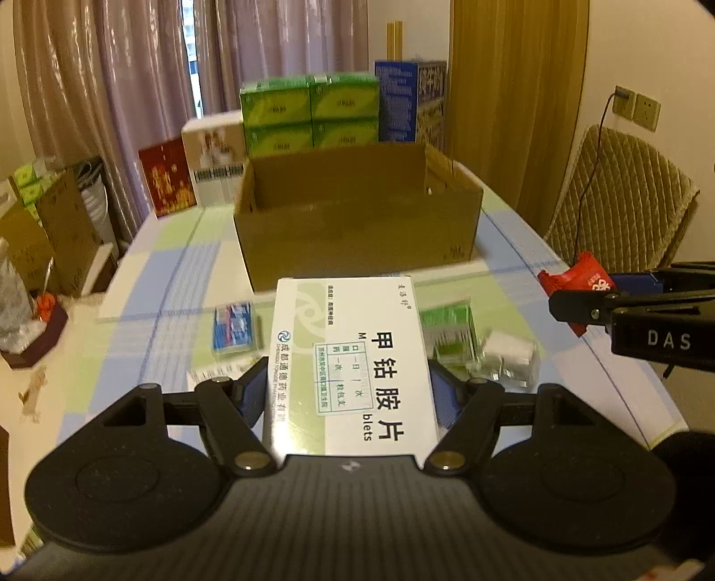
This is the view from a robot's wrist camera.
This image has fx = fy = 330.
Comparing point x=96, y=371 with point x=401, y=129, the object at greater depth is point x=401, y=129.
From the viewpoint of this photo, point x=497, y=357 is 305 mm away.
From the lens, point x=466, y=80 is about 640 mm away.
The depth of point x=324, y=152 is 514 mm.
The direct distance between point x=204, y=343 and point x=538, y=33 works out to 973 mm.
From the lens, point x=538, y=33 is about 550 mm away.
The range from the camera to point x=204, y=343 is 378 mm.
